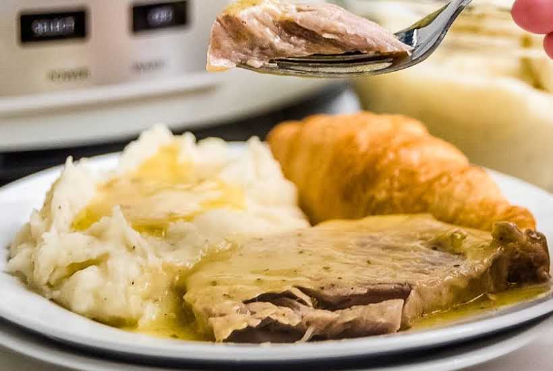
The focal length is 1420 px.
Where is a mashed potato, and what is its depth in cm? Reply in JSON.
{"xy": [149, 223], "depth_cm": 60.6}
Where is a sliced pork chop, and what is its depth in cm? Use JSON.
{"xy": [357, 277], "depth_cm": 56.0}
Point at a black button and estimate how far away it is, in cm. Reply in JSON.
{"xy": [52, 25], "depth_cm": 72.1}
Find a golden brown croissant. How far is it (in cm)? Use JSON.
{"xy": [386, 173], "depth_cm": 67.1}
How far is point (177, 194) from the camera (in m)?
0.636
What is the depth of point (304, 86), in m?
0.844
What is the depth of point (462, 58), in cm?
74.6
